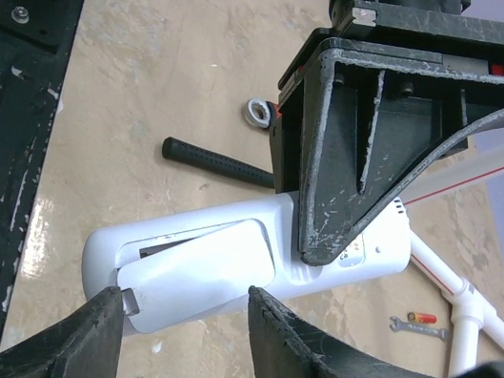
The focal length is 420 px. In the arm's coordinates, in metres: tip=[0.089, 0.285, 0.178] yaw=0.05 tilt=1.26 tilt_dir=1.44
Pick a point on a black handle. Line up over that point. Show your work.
Black handle: pixel (179, 151)
Going straight down, the gripper lands at: (182, 298)
Offset right in the picture ≈ 0.073 m
Offset up in the picture ≈ 0.164 m
Picture right, in the arm's axes = (cos(yaw), sin(yaw)) = (cos(0.05), sin(0.05)) = (0.999, 0.050)
Picture up, in the arm's axes = (-sin(yaw), cos(yaw)) = (-0.050, 0.999)
Move = offset right · picture right + offset up · picture up = 0.073 · (0.999, 0.050) + 0.164 · (-0.050, 0.999) = (0.065, 0.167) m
Target = tip + move = (0.089, 0.285) + (0.065, 0.167) = (0.154, 0.452) m
Distance to move = √(0.065² + 0.167²) = 0.179 m
Lined up to begin with (within 0.02 m)? 0.179 ≥ 0.02, so no
